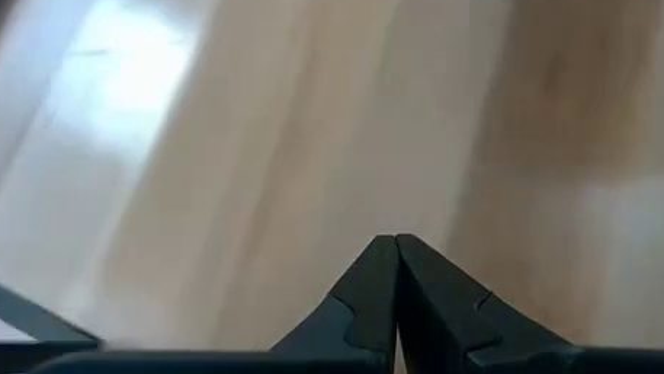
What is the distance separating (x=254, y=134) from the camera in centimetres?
18.9

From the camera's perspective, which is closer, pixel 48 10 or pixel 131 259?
pixel 131 259

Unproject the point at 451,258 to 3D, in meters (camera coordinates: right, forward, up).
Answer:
(0.036, 0.143, -0.022)

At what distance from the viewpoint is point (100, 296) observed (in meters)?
0.195

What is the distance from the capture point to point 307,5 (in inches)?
7.85

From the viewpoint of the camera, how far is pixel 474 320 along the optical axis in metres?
0.065

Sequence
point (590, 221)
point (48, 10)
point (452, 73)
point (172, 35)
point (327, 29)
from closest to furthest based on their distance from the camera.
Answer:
point (590, 221)
point (452, 73)
point (327, 29)
point (172, 35)
point (48, 10)

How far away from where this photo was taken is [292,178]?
175mm

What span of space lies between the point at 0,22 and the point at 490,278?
32.5 centimetres

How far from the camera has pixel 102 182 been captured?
21.5cm

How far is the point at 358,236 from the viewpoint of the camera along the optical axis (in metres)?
0.157

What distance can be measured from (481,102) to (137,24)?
0.182 m

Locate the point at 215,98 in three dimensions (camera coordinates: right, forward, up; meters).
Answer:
(-0.050, 0.204, 0.038)

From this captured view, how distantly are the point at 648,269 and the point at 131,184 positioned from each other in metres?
0.193

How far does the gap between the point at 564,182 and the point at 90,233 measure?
0.619 ft

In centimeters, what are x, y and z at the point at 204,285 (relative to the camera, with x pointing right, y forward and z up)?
(-4.7, 17.6, -3.6)

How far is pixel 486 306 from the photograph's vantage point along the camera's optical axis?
6.9 centimetres

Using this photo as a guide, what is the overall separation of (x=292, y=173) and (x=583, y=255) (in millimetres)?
100

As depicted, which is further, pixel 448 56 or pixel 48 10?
pixel 48 10

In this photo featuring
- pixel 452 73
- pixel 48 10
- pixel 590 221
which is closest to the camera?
pixel 590 221

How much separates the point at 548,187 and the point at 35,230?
219 millimetres

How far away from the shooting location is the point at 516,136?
0.146m

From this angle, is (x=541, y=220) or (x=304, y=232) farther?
(x=304, y=232)
